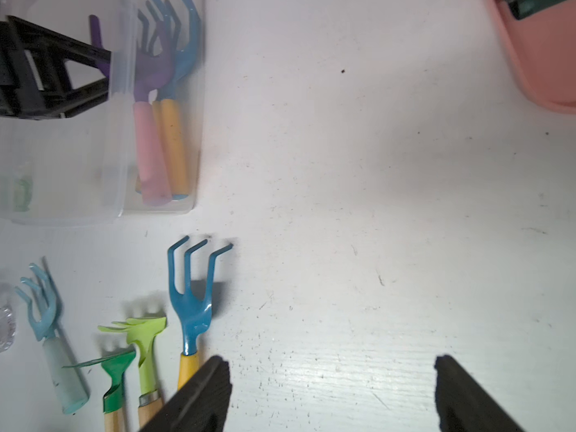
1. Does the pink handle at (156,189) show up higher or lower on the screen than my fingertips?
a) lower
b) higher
b
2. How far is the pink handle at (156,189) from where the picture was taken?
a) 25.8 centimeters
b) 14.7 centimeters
a
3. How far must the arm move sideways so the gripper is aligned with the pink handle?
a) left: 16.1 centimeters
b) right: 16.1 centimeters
a
